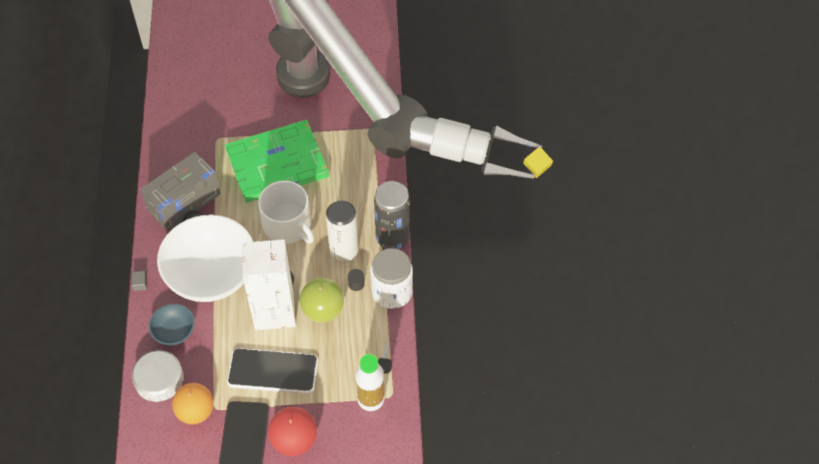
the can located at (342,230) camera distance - 2.17 metres
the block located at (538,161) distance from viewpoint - 2.26 metres
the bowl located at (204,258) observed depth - 2.26 metres
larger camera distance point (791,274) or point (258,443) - point (791,274)
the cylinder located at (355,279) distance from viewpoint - 2.21 metres
